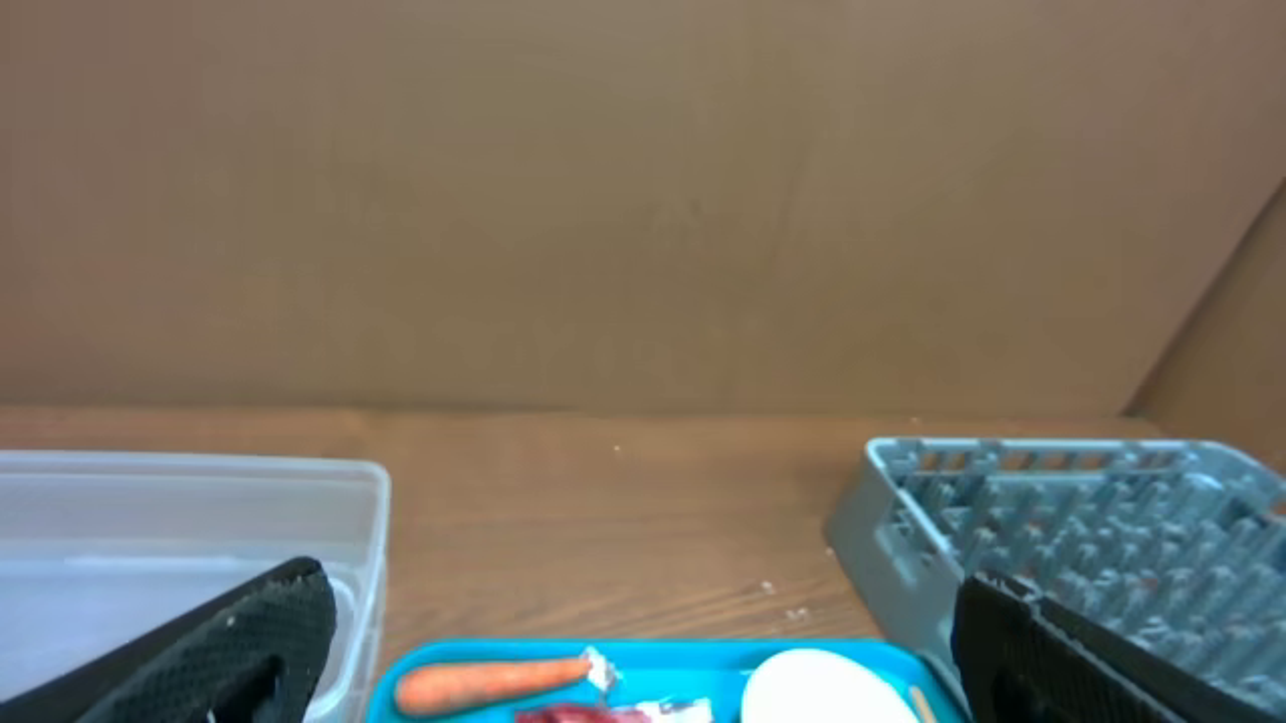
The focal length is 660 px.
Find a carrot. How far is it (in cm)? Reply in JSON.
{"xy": [439, 689], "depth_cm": 41.0}
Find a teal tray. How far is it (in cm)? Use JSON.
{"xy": [672, 669], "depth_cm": 48.0}
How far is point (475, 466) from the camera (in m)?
0.630
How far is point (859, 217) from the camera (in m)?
0.691
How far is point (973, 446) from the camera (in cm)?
64.0
